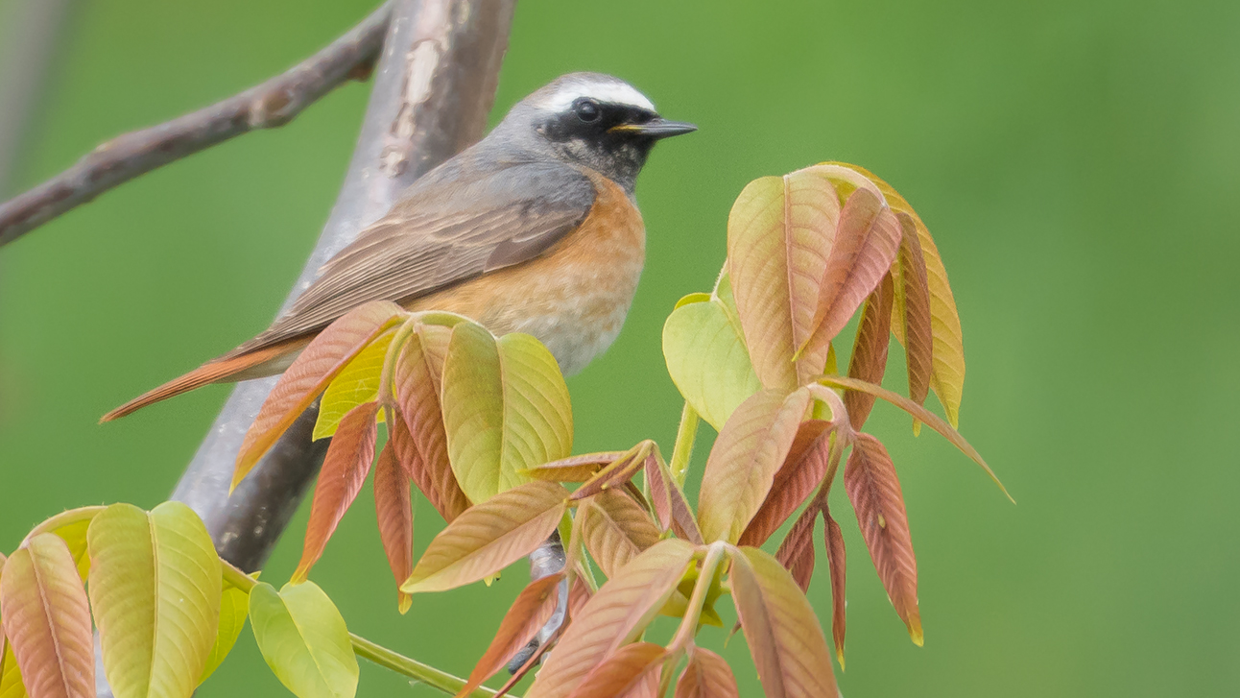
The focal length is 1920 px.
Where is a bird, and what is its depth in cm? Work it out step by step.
Pixel: (494, 236)
Endpoints: (106, 418), (693, 129)
Span in the image = √((693 - 106)² + (418 - 129)²) = 654 px
Real span ≈ 14.6 cm
Distance = focal length × real span / span in the image = 1920 × 14.6 / 654 = 42.9 cm
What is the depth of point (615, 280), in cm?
43.0
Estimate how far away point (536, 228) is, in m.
0.43
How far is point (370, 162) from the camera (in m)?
0.45
